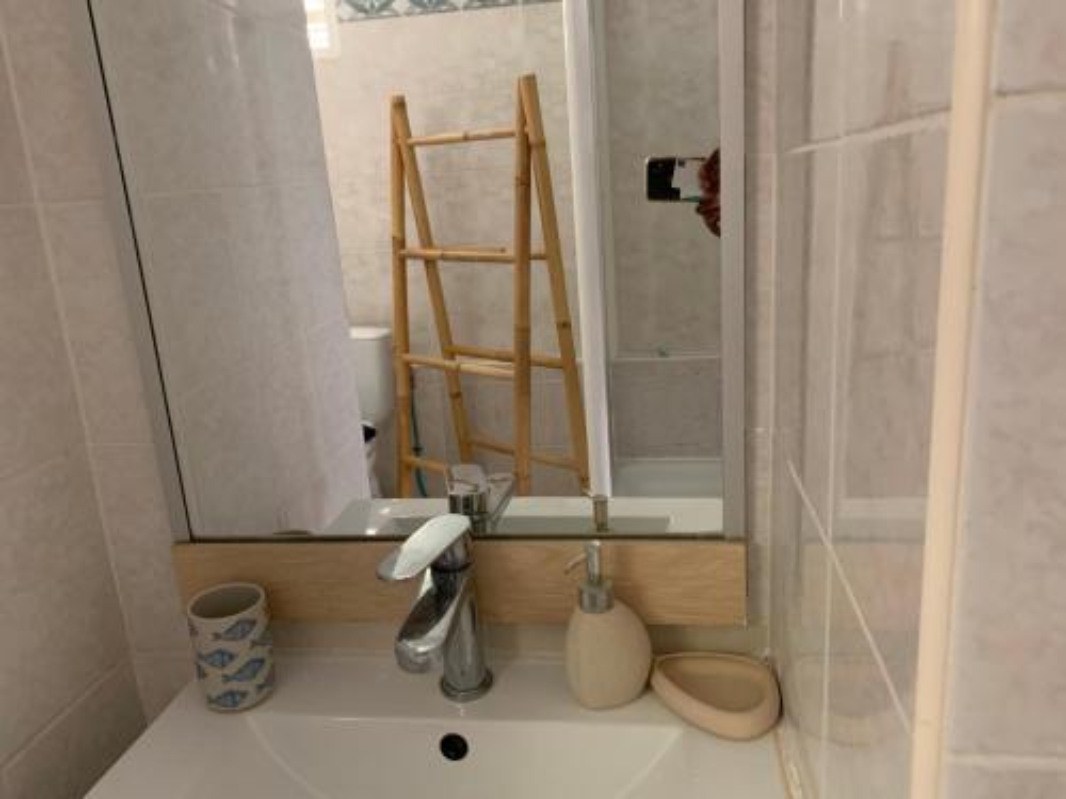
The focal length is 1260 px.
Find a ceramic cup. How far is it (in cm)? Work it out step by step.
Position in the image: (233, 644)
Opposite edges: (227, 584), (239, 710)
Span in pixels = √((239 − 227)² + (710 − 584)²) = 127 px
Actual span ≈ 12.4 cm
Distance from the camera = focal length × actual span ÷ span in pixels = 1260 × 12.4 ÷ 127 = 123.0 cm
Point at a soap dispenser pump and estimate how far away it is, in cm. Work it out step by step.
Position in the image: (604, 642)
Opposite edges: (589, 542), (615, 706)
Span in pixels = √((615 − 589)² + (706 − 542)²) = 166 px
Actual span ≈ 15.6 cm
Distance from the camera = focal length × actual span ÷ span in pixels = 1260 × 15.6 ÷ 166 = 118.4 cm
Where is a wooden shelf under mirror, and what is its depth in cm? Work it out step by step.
Position in the image: (497, 578)
Opposite edges: (178, 574), (745, 582)
Span in pixels = √((745 − 178)² + (582 − 574)²) = 567 px
Actual span ≈ 56.3 cm
Distance from the camera = focal length × actual span ÷ span in pixels = 1260 × 56.3 ÷ 567 = 125.1 cm
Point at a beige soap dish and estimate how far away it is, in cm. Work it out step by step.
Position in the image: (719, 693)
Opposite edges: (653, 672), (779, 712)
Span in pixels = √((779 − 653)² + (712 − 672)²) = 132 px
Actual span ≈ 12.5 cm
Distance from the camera = focal length × actual span ÷ span in pixels = 1260 × 12.5 ÷ 132 = 119.3 cm
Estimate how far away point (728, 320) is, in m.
1.16
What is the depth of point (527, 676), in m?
1.27
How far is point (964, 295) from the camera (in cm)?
69.4
